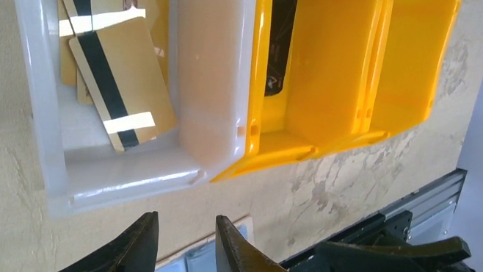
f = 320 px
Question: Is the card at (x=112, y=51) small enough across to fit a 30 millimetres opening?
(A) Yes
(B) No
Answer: (B) No

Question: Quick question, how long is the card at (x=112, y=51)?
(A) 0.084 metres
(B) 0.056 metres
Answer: (A) 0.084 metres

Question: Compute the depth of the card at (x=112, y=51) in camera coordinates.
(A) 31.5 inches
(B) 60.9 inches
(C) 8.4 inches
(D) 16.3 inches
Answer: (C) 8.4 inches

